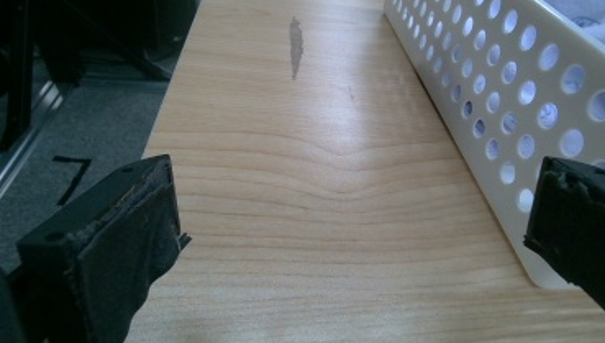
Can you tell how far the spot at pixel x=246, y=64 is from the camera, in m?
Roughly 0.222 metres from the viewpoint.
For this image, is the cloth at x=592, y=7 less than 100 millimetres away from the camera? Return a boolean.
false
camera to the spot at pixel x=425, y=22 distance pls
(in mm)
Depth: 224 millimetres.
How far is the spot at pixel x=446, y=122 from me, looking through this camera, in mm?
Its depth is about 198 millimetres.
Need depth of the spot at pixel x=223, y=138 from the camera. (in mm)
About 172 millimetres.
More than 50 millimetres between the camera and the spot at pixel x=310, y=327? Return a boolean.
true
